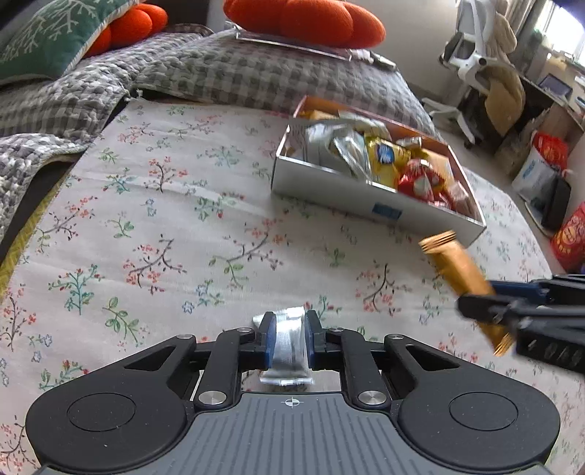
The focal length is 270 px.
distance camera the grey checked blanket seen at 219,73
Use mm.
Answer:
364
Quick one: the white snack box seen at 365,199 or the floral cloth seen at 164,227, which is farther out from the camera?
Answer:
white snack box
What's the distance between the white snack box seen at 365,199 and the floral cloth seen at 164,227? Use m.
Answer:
0.199
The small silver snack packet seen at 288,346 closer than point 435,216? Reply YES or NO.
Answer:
YES
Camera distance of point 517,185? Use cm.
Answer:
129.2
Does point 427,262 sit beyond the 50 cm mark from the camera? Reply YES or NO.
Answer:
NO
